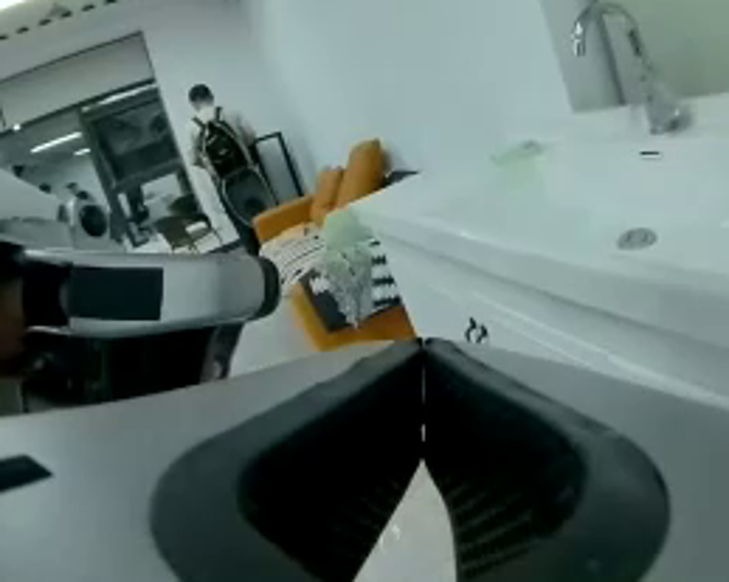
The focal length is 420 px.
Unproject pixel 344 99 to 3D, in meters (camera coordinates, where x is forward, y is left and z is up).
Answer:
(2.089, 0.127, 0.987)

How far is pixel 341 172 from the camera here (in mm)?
2262

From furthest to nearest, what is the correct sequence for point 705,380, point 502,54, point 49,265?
point 502,54 → point 705,380 → point 49,265

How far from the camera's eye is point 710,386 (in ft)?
1.116

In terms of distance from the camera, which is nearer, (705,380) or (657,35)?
(705,380)

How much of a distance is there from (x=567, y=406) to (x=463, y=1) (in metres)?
1.185

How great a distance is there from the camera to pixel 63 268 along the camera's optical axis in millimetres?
153

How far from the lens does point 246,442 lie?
0.080m

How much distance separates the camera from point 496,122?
3.616ft

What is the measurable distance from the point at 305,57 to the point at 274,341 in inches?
66.36

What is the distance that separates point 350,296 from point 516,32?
3.001ft

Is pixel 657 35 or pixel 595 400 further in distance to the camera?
pixel 657 35

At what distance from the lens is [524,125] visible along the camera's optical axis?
1.005 m

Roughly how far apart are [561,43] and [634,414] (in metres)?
0.979

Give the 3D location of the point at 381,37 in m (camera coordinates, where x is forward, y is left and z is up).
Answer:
(1.427, -0.042, 0.954)

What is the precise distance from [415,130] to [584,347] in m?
1.274

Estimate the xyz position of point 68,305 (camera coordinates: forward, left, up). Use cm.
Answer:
(15.8, 11.4, -1.2)

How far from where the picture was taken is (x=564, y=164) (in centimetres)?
74.0

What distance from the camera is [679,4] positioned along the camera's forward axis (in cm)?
59.0

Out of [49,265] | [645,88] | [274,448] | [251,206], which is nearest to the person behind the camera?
[274,448]

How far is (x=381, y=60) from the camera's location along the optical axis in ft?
4.983

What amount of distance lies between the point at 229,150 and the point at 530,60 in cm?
282.3

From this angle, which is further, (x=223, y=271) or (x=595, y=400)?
(x=223, y=271)
